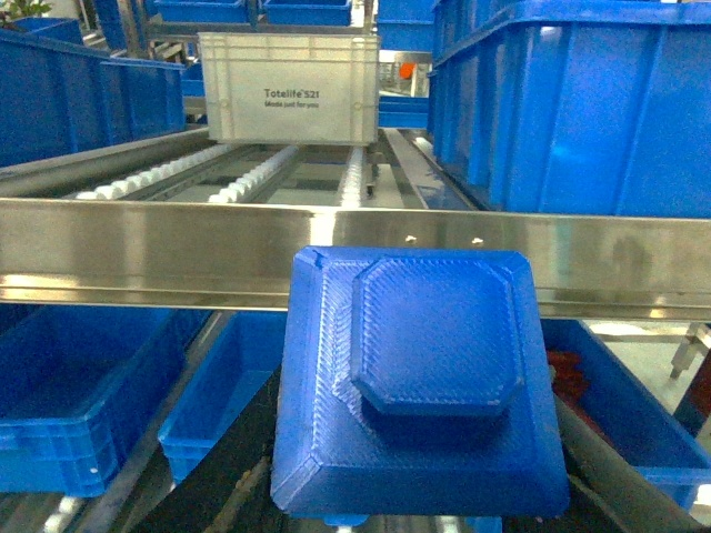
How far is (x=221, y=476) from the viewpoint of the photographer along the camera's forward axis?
0.204 feet

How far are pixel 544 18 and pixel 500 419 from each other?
34.9 cm

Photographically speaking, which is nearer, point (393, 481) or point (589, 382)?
point (393, 481)

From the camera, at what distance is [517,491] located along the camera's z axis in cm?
6.3

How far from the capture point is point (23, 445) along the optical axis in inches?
26.95

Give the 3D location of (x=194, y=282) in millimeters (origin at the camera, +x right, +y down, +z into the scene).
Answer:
(-153, 5, 402)

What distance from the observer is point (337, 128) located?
98.8 centimetres

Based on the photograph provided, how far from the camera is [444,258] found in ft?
0.23

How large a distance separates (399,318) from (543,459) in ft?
0.09

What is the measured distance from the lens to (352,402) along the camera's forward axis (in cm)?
6.3

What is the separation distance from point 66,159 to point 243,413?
0.67 meters

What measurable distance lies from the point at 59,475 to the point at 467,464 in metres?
0.88

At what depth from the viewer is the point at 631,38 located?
33.2 centimetres

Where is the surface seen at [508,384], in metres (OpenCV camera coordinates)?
(0.019, 0.015, 0.061)

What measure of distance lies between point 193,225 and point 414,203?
20.5 centimetres

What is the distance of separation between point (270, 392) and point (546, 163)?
35.5 cm

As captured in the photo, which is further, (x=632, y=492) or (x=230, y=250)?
(x=230, y=250)

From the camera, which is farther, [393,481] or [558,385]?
[558,385]

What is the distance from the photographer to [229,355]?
3.108ft

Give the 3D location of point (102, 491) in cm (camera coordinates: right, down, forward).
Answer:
(-43.4, 35.4, 73.6)

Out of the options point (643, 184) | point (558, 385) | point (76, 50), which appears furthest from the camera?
point (558, 385)

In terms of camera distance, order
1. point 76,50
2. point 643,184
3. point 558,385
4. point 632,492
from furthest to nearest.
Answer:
point 558,385
point 76,50
point 643,184
point 632,492

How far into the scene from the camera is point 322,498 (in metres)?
0.06
